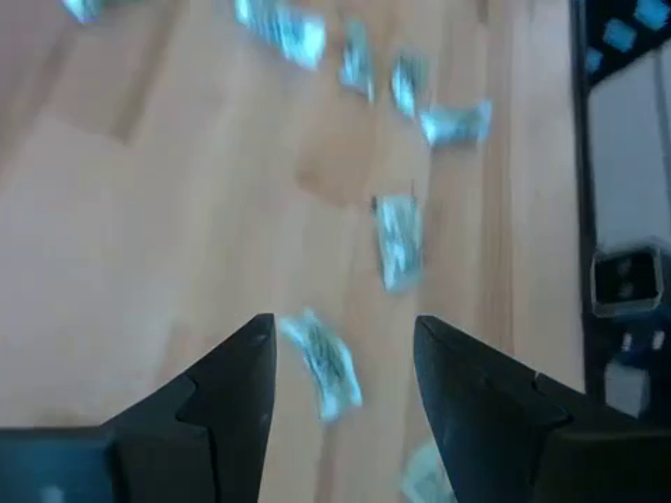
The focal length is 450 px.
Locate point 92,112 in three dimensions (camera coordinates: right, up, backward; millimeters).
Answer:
(-121, 69, -217)

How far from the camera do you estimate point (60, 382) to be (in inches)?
7.10

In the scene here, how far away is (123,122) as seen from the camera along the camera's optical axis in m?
0.222

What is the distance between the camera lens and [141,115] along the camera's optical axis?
22.7cm

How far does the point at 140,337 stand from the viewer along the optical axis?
0.199m

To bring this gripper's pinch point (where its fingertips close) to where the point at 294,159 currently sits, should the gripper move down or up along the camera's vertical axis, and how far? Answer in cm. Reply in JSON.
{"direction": "up", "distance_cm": 7.3}

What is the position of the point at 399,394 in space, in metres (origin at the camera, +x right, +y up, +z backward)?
(0.034, -0.079, -0.250)

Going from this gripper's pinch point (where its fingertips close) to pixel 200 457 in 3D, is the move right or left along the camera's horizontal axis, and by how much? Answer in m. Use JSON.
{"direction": "left", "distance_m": 0.019}

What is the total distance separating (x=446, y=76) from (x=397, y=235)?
0.146m

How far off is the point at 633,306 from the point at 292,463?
0.240 m

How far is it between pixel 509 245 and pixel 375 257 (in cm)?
11.0

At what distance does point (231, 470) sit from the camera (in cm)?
6.6

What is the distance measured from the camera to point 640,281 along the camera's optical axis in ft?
1.003

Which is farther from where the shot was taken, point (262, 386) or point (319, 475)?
point (319, 475)

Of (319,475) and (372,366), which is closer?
(319,475)

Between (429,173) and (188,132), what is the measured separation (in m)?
0.157

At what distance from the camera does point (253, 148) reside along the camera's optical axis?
251mm

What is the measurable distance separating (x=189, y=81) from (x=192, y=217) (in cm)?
7.9

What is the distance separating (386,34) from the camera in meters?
0.325

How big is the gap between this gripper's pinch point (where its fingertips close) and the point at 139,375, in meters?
0.128

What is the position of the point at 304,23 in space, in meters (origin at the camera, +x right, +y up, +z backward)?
(-0.019, 0.137, -0.271)

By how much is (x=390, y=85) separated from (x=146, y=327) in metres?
0.222

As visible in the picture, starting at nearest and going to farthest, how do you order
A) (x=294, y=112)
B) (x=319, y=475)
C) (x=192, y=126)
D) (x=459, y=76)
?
(x=319, y=475)
(x=192, y=126)
(x=294, y=112)
(x=459, y=76)

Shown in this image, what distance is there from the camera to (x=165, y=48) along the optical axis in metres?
0.244

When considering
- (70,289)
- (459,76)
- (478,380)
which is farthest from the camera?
(459,76)

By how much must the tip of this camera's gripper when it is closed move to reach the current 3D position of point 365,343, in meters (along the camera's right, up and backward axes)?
(0.013, -0.030, -0.139)

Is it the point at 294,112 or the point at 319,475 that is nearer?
the point at 319,475
